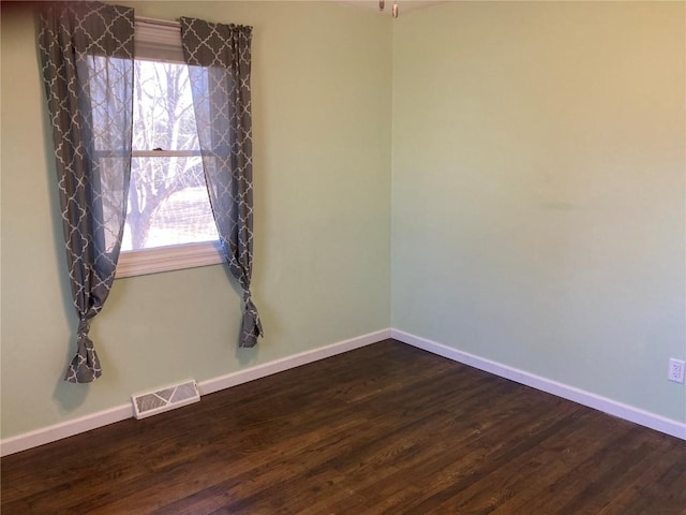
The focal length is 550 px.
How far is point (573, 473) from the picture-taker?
2.49m

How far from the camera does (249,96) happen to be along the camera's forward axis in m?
3.16

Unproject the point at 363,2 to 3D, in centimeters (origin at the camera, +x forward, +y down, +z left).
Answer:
(360, -167, -14)

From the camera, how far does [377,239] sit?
161 inches

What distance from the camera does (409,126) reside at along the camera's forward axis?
3.90m

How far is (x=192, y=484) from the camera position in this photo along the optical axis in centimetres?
244

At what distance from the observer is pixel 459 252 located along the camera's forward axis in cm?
371

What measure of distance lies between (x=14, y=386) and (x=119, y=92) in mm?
1524

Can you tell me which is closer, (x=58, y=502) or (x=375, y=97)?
(x=58, y=502)

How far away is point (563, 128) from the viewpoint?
304 cm

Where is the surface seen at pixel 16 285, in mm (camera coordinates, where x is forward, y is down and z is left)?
(2611, 135, 1552)

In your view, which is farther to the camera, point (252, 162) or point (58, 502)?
point (252, 162)

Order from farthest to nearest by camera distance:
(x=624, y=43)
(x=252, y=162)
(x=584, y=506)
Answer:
(x=252, y=162), (x=624, y=43), (x=584, y=506)

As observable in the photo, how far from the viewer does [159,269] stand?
10.00 ft

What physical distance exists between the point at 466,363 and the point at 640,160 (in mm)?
1700

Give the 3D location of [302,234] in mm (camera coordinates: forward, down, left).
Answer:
(3654, -153, 267)

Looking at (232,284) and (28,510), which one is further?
(232,284)

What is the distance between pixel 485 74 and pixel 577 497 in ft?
7.85

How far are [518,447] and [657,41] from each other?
207 cm

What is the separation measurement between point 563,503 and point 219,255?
7.17ft

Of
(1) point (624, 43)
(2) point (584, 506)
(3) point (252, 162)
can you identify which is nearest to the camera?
(2) point (584, 506)

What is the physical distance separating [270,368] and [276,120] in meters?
1.59

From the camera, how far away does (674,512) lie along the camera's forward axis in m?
2.23
